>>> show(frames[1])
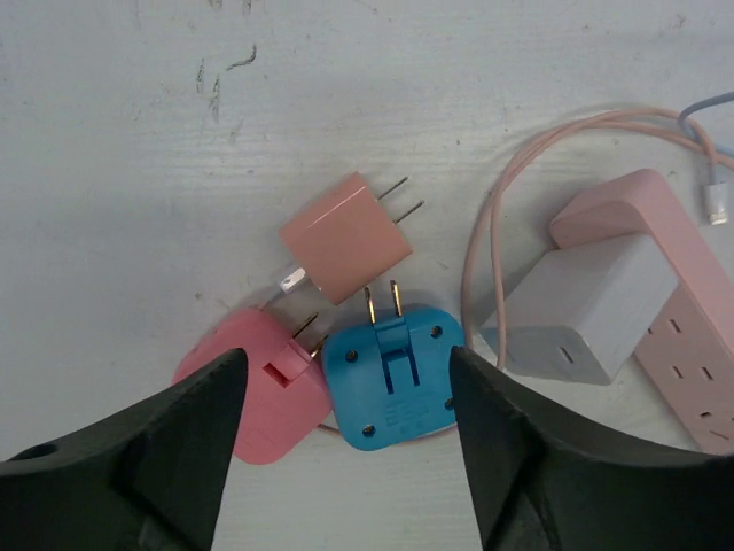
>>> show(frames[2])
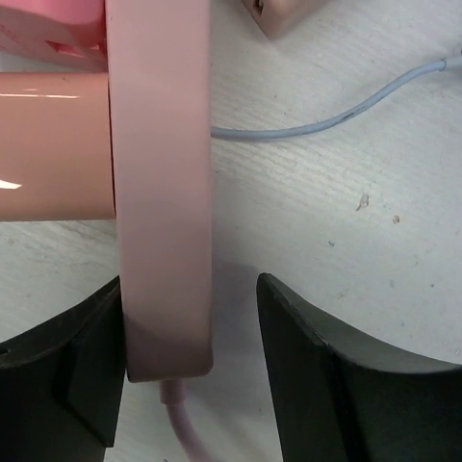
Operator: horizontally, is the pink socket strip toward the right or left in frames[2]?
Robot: left
